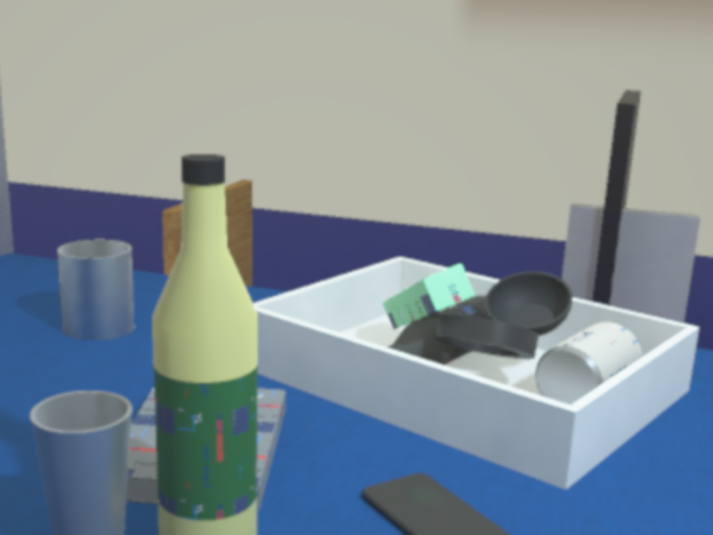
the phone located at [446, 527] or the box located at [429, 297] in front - the phone
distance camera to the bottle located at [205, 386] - 63.2 centimeters
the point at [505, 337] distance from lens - 94.3 centimeters
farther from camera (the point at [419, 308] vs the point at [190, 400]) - the point at [419, 308]
